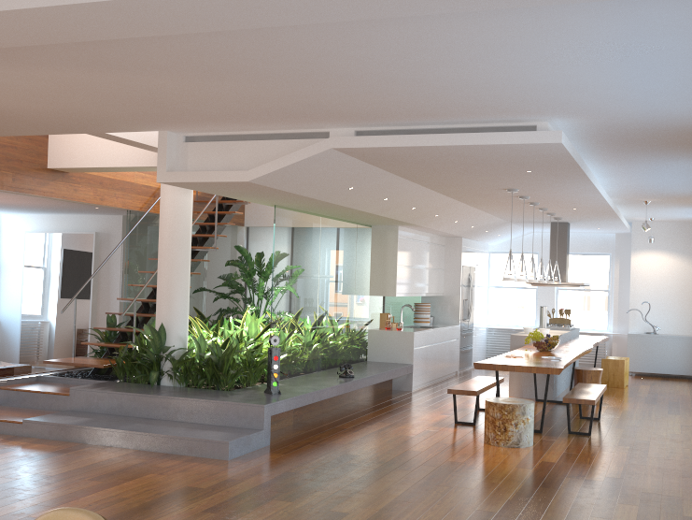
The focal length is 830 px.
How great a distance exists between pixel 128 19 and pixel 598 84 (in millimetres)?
2726

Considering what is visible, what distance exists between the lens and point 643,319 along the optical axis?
1423cm

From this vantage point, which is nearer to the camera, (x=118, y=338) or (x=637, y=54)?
(x=637, y=54)

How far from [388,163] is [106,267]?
675 centimetres

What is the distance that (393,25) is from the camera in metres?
3.97

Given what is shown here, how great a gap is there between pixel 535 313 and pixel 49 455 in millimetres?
10886

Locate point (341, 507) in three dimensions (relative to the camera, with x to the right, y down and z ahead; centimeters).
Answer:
(-3, 162, 541)

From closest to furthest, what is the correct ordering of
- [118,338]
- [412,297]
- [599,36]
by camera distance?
[599,36]
[118,338]
[412,297]

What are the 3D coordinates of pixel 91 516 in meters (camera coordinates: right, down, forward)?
(-0.78, 0.79, 2.58)

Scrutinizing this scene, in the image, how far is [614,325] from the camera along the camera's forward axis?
15068 mm

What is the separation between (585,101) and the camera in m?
5.37

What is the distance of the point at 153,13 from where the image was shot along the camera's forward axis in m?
3.70

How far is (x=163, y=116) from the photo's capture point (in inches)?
257

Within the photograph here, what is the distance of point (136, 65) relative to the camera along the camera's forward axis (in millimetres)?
4954

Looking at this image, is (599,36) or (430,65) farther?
(430,65)

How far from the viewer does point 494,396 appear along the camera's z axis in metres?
11.0

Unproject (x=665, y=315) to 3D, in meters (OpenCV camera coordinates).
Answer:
(5.63, 0.98, 14.32)

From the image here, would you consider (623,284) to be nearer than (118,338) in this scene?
No

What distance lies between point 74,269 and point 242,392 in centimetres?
574

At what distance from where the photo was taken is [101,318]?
12.7 metres

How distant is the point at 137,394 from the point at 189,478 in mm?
1887

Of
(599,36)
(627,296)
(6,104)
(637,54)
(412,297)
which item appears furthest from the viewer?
(627,296)

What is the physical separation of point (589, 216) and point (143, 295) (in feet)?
20.7
